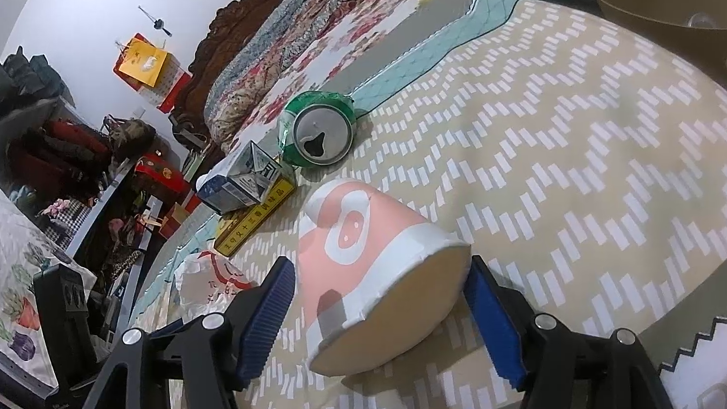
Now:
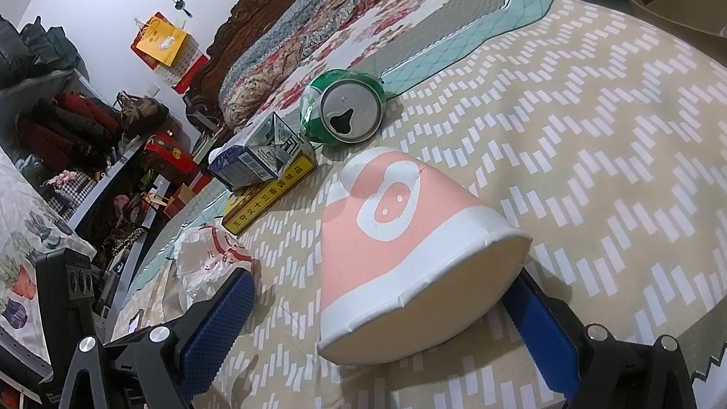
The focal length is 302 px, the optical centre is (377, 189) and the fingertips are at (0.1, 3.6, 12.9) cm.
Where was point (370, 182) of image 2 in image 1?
[330, 213]
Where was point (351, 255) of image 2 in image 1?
[322, 279]
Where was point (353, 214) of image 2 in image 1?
[321, 243]
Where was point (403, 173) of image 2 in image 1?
[356, 202]
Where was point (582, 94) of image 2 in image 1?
[539, 104]
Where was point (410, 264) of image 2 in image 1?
[367, 283]
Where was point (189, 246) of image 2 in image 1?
[191, 277]
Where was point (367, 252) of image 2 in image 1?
[334, 275]
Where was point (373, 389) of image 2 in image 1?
[352, 394]
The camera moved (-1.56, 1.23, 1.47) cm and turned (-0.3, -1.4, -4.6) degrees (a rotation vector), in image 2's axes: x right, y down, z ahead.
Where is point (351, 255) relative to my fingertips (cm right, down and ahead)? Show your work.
Same point in image 1: (322, 279)
Lens distortion: too large to triangulate
Depth by eye: about 11.5 cm
Right of the camera = (x - centre x) * depth / focal length = (351 - 377) * 11.5 / 302 = -1.0 cm
Down from the camera = (y - centre y) * depth / focal length = (255 - 189) * 11.5 / 302 = 2.5 cm
Offset = (right, down, depth) - fingertips = (-1.0, 2.5, 11.5) - (0.1, 3.6, 12.9) = (-1.1, -1.1, -1.4) cm
Is that point where the fingertips would close? maybe
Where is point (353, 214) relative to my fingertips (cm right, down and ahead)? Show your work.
Same point in image 1: (321, 243)
Lens distortion: small
Corrected for the turn = (321, 243) rotated by (0.3, 1.4, 4.6) degrees = (325, 237)
Shift in x = 325 - 353 = -28 px
Pixels from centre = 325 - 377 = -52 px
Depth = (focal length * move right - pixels from centre * move ahead) / shift = (302 * (-1.56) - (-52) * 1.47) / (-28) = (-471.12 - (-76.44)) / (-28) = -394.68 / (-28) = 14.1 cm
Right of the camera = (x - centre x) * depth / focal length = (353 - 377) * 14.1 / 302 = -1.1 cm
Down from the camera = (y - centre y) * depth / focal length = (214 - 189) * 14.1 / 302 = 1.2 cm
Offset = (right, down, depth) - fingertips = (-1.1, 1.2, 14.1) - (0.1, 3.6, 12.9) = (-1.2, -2.4, 1.2) cm
Is that point where the fingertips would close? no
